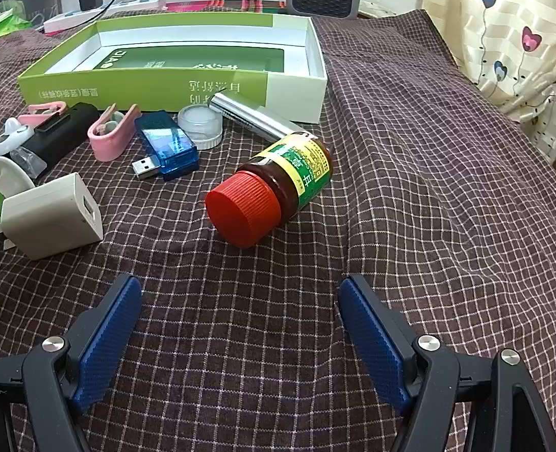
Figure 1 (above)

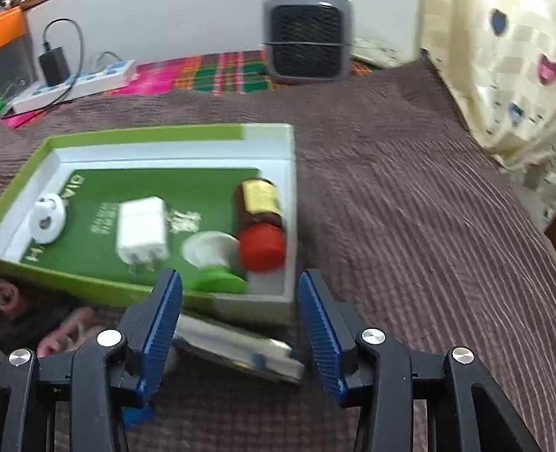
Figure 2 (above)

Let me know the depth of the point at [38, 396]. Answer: 5.4 centimeters
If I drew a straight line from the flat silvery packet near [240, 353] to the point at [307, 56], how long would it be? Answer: 35.4 centimeters
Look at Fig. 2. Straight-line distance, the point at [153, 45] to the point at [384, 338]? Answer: 65.5 centimeters
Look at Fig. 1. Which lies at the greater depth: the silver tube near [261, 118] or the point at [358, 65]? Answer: The point at [358, 65]
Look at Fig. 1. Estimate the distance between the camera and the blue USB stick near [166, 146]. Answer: 15.4 centimeters
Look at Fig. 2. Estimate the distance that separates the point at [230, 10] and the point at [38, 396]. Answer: 61.6 centimeters
